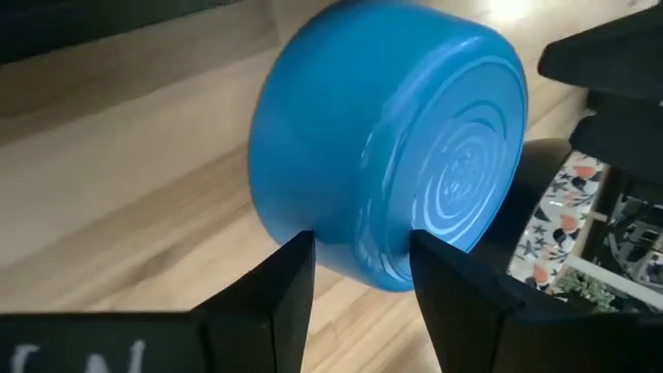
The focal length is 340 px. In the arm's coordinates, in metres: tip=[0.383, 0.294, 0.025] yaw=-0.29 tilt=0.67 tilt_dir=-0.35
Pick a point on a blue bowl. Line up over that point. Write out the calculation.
Blue bowl: pixel (390, 120)
Where the gripper would land: (365, 248)
Gap right in the picture: about 0.001 m
Gap up in the picture: about 0.043 m
Picture right, in the arm's axes = (cos(yaw), sin(yaw)) = (cos(-0.29), sin(-0.29)) = (0.958, -0.286)
Picture up, in the arm's axes = (-sin(yaw), cos(yaw)) = (0.286, 0.958)
Move = gap right * picture right + gap up * picture up = 0.001 * (0.958, -0.286) + 0.043 * (0.286, 0.958) = (0.013, 0.041) m
New position = tip + move = (0.383, 0.294) + (0.013, 0.041) = (0.396, 0.335) m
Distance to move = sqrt(0.013^2 + 0.041^2) = 0.043 m
Already lined up (within 0.02 m)? 0.043 >= 0.02, so no
